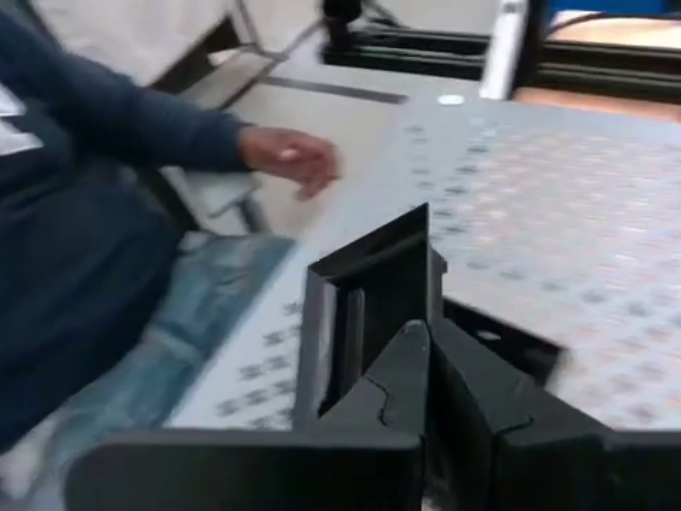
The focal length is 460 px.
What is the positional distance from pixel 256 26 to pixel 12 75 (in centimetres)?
200.0

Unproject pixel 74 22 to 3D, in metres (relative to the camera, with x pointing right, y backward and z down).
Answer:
(-0.901, -1.633, -0.795)

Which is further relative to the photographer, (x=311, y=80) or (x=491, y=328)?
(x=311, y=80)

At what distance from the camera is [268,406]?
0.571 feet

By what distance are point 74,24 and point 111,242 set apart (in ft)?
4.910

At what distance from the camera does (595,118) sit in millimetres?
233

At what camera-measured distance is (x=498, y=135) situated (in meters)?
0.241

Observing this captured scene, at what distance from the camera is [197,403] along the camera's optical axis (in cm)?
18.1

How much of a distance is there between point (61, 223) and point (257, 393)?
16.38 inches

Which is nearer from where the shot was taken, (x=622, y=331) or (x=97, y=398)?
(x=622, y=331)

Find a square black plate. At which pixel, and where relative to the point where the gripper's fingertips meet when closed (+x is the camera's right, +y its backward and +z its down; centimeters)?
(368, 307), offset (-1.1, -3.1, -0.4)

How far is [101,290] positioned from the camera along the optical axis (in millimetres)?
523

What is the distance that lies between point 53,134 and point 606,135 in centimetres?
52.6

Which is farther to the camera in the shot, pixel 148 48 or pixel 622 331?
pixel 148 48

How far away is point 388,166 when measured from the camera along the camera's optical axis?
24.3 centimetres

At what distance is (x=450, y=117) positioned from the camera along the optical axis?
0.259 metres

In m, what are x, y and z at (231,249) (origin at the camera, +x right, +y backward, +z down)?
(-0.142, -0.622, -0.008)

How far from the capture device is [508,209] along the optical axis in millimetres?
208
